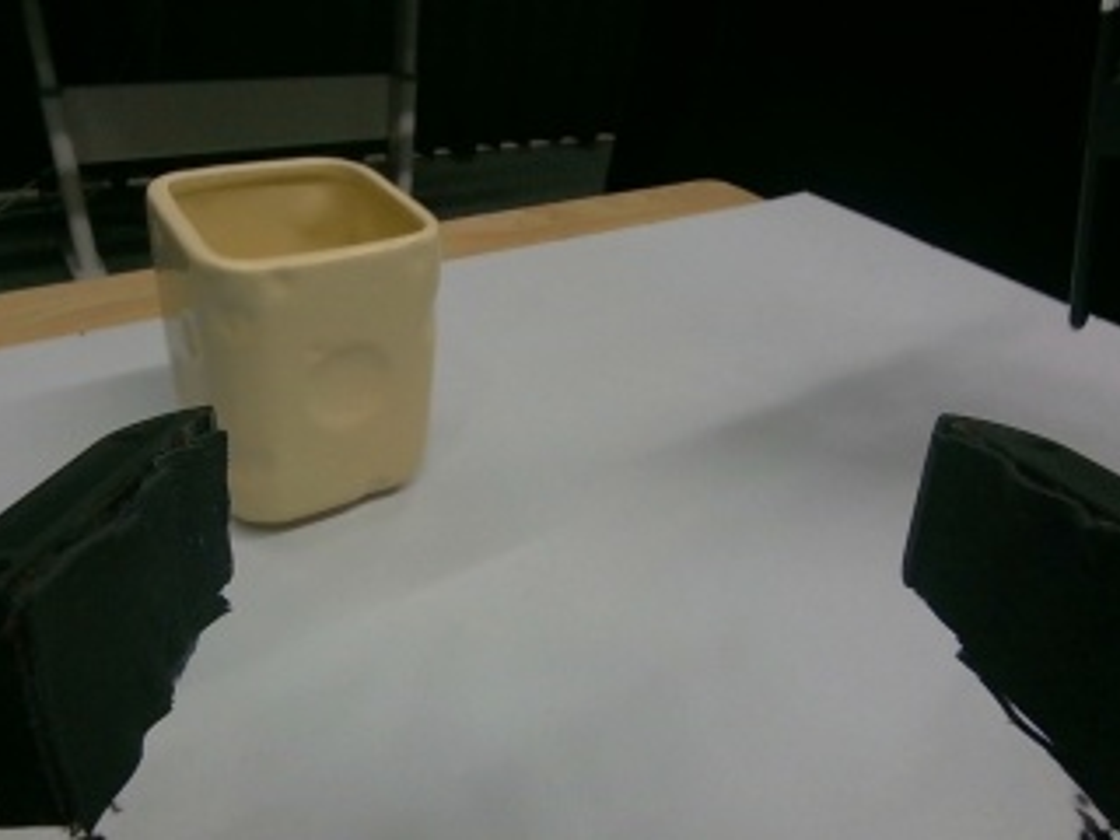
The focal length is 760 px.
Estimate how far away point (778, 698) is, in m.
0.25
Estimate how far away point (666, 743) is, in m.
0.23
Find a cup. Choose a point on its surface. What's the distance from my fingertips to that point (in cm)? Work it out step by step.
Where the fingertips would meet: at (561, 470), depth ≈ 11.4 cm
Cup: at (299, 334), depth ≈ 23.5 cm
Ahead = object depth − fingertip depth = 23.5 − 11.4 = 12.1 cm
Right of the fingertips ≈ -7.1 cm
Down from the fingertips ≈ -3.4 cm
Straight-line distance = √(ahead² + right² + down²) = √(12.1² + (-7.1)² + (-3.4)²) = 14.4 cm
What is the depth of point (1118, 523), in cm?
6.6
